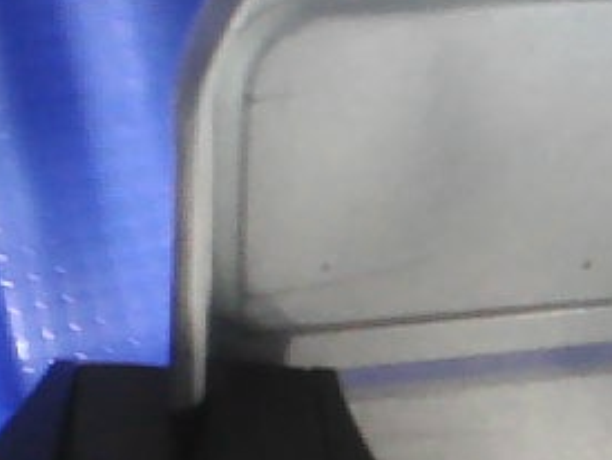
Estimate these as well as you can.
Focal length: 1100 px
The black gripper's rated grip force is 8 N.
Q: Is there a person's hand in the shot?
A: No, there's no hand in view.
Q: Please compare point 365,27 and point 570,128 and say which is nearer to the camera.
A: point 365,27
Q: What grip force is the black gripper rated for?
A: 8 N
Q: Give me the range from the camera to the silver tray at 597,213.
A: 155 mm
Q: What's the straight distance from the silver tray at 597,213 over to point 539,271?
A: 11 mm
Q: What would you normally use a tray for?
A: It's normally used for holding or carrying items.
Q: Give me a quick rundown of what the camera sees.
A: A grey, shallow container with a raised rim and rounded corners fills most of the right side, and it looks empty. Shiny blue material runs down the left side. Dark, blurry gripper parts poke in at the bottom.
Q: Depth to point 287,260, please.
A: 142 mm
